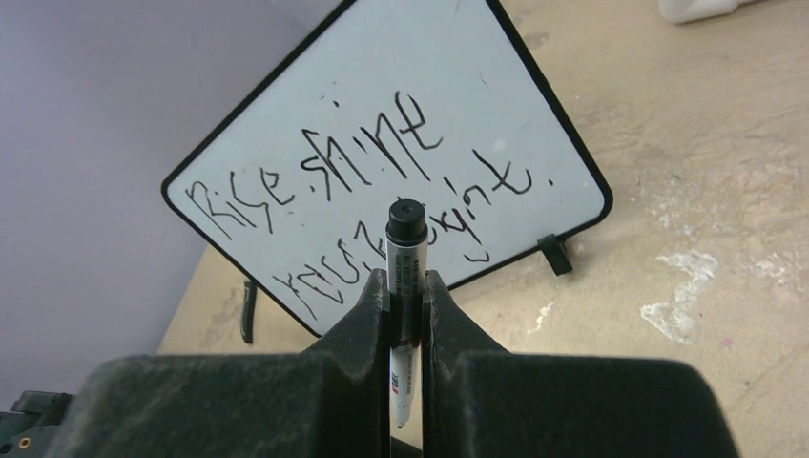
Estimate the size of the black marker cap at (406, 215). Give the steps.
Real size ≈ 1.1 cm
Endpoints: (406, 199), (406, 245)
Apparent size = 245 - 199 = 46 px
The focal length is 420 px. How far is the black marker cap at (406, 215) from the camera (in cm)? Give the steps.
Depth = focal length · real size / apparent size = 420 · 1.1 / 46 = 10.0 cm
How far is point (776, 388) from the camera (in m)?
0.211
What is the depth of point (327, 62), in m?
0.248
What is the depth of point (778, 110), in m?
0.263
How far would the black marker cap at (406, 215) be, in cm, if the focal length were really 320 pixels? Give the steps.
Depth = focal length · real size / apparent size = 320 · 1.1 / 46 = 7.7 cm
